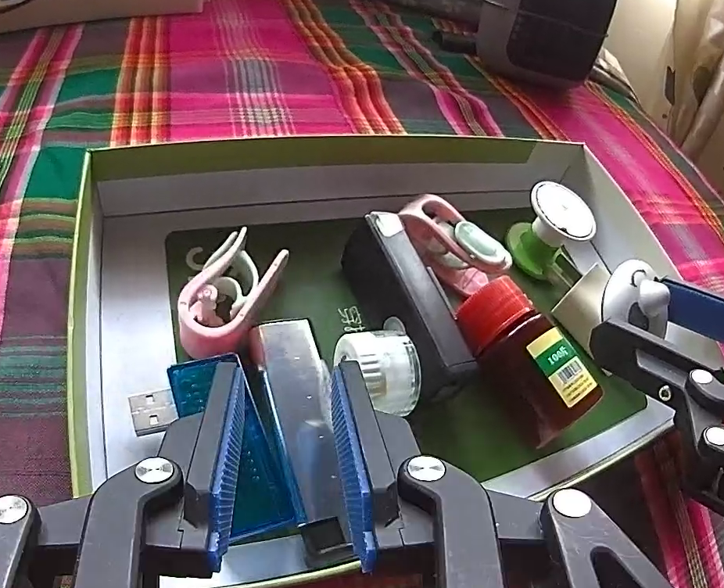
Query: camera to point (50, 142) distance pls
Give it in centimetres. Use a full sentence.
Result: Point (50, 142) is at a depth of 19 centimetres.
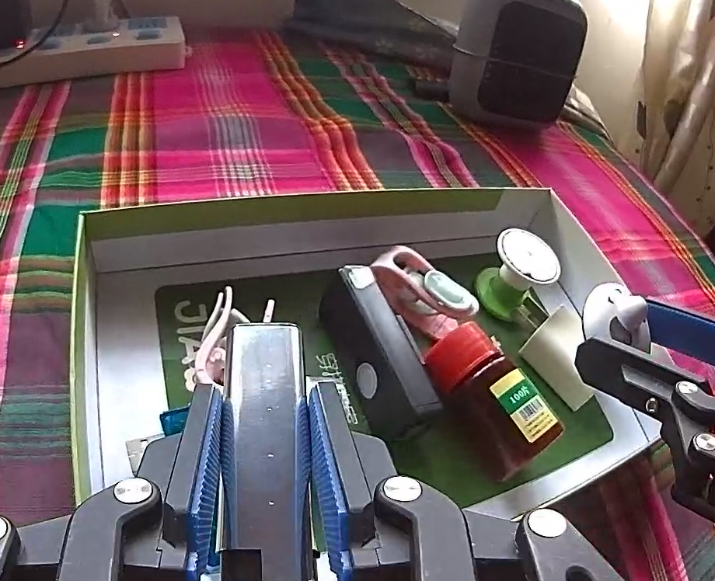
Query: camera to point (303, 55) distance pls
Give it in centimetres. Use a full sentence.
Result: Point (303, 55) is at a depth of 41 centimetres.
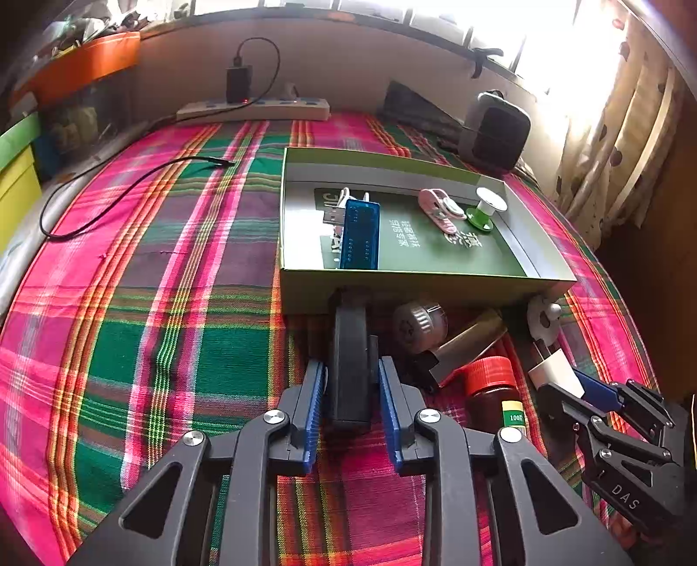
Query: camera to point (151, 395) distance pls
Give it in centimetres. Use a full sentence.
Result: Point (151, 395) is at a depth of 10 centimetres.
